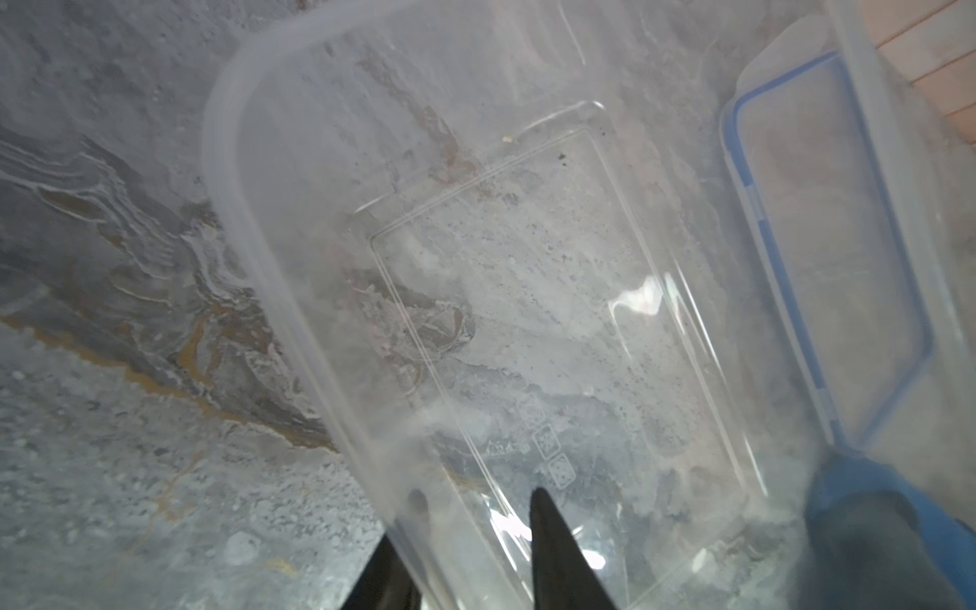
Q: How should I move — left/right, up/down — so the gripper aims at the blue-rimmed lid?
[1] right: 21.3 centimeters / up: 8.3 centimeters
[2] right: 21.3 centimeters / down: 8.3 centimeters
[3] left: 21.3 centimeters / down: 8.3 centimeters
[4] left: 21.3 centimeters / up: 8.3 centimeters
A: [1]
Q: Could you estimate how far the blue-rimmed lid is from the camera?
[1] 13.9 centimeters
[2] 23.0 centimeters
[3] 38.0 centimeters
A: [2]
